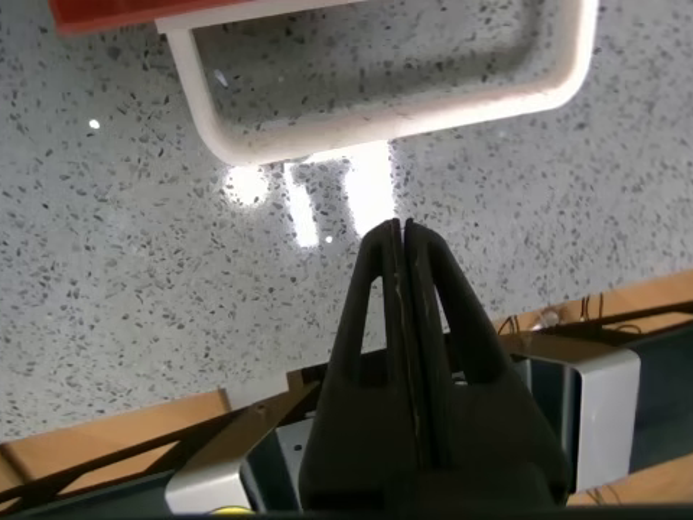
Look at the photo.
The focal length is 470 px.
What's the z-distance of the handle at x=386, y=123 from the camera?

roughly 6.8 in

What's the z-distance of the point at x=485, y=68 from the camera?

roughly 8.0 in

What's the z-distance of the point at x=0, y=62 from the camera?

roughly 6.7 in

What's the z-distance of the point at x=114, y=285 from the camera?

roughly 8.6 in

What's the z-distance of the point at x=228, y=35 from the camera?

roughly 7.0 in

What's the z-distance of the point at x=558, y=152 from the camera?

roughly 9.0 in

